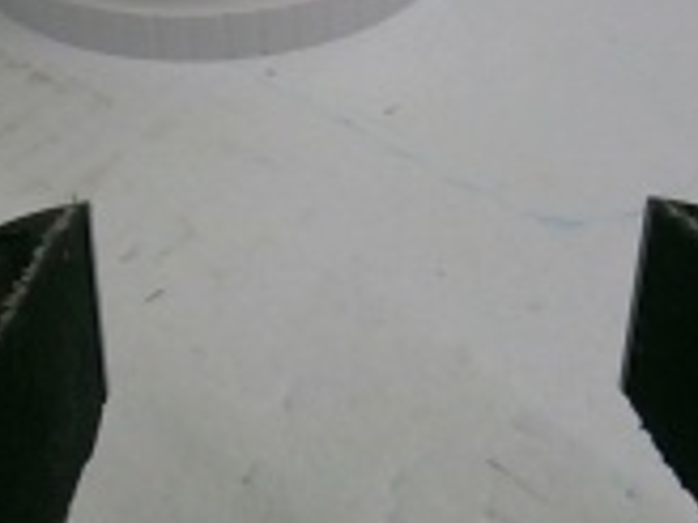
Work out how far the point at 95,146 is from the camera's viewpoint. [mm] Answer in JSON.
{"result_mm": 244}
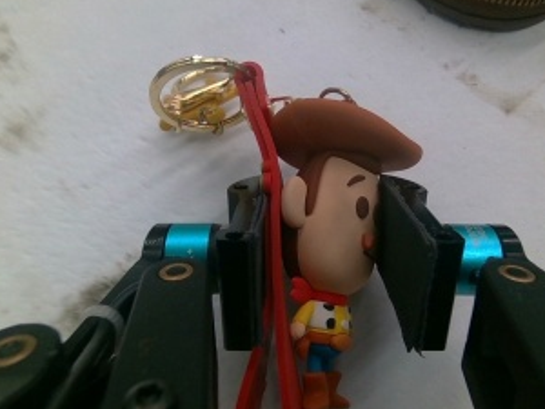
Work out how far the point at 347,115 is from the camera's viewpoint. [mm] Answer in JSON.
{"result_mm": 87}
